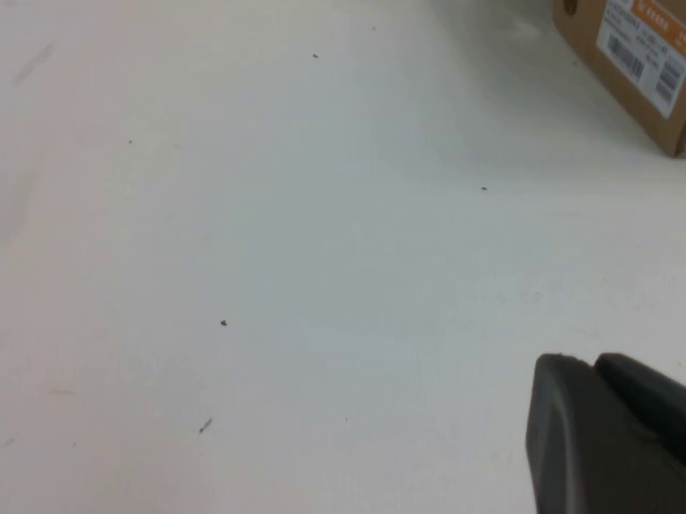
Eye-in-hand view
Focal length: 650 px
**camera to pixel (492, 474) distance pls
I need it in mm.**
approximately 238 millimeters

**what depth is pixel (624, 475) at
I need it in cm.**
approximately 7.1 centimeters

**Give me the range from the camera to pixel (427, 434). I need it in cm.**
approximately 24.9 centimeters

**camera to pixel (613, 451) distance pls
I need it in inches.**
approximately 3.0 inches

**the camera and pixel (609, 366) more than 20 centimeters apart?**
no

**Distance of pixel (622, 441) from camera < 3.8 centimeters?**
no

